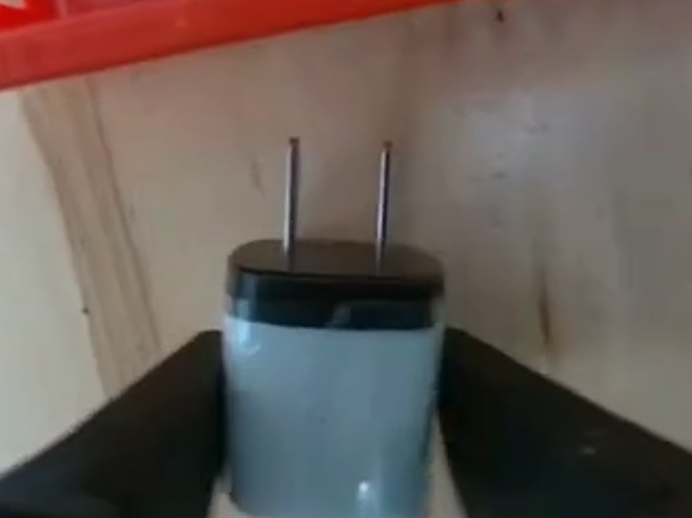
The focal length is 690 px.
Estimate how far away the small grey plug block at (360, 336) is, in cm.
8.7
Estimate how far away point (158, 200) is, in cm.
11.4
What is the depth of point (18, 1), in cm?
10.8
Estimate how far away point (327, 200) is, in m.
0.11
